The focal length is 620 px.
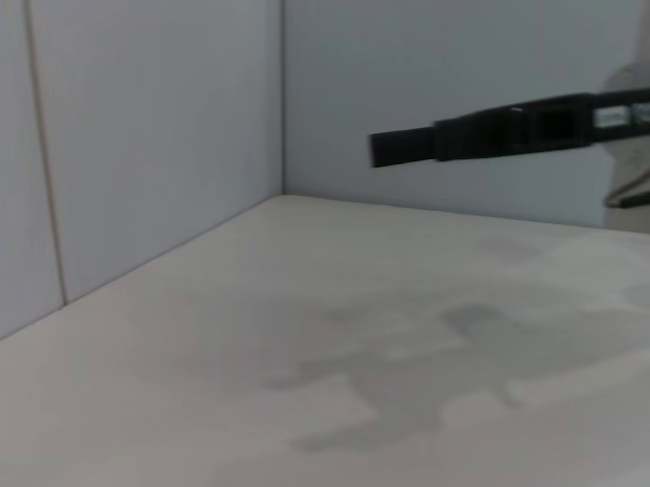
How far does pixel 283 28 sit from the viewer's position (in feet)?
2.418

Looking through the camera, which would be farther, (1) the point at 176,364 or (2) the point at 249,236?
(2) the point at 249,236

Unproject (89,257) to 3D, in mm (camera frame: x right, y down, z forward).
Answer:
(-182, 9, 496)

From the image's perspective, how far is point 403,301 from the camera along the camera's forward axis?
19.68 inches

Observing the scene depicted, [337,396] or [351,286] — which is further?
[351,286]

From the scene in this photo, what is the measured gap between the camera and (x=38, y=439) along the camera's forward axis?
1.093ft

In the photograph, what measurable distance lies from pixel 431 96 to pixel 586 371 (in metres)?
0.391

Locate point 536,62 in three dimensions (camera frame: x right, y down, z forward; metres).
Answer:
(0.228, -0.192, 0.652)

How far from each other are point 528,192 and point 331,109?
0.813ft

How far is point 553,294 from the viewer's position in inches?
20.27

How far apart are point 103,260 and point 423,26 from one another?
0.420 meters

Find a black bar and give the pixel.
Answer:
(488, 133)

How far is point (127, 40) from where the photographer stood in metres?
0.500

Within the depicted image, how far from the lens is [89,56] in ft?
1.527

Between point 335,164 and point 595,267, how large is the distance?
32.5 cm

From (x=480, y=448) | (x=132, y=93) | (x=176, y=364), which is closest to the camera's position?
(x=480, y=448)

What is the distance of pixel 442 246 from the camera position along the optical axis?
626 millimetres

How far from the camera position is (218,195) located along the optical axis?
660mm
